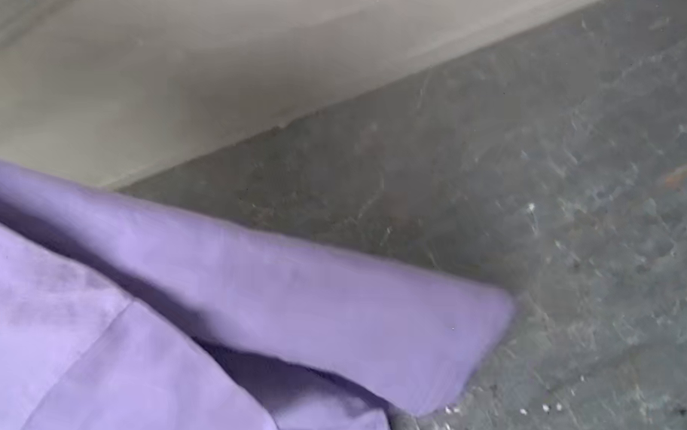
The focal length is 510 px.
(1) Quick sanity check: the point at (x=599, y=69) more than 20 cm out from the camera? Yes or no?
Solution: Yes
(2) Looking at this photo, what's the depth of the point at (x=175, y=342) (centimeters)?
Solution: 21.4 cm
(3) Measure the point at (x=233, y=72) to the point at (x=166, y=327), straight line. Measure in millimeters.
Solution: 362 mm
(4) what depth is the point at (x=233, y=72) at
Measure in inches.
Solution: 20.5 in
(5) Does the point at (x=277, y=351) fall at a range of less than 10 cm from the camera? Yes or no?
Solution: No
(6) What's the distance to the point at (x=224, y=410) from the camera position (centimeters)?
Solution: 23.2 cm
